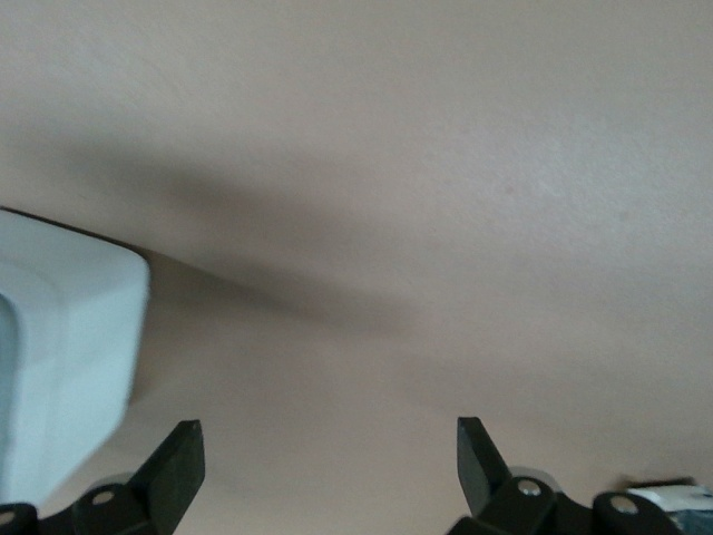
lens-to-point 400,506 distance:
32.4 centimetres
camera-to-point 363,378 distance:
30.3 centimetres
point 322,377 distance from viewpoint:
30.4 centimetres
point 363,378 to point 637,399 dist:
18.9 centimetres
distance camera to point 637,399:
29.4 centimetres
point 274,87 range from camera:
26.3 centimetres
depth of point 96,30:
26.1 centimetres
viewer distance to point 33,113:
27.5 centimetres
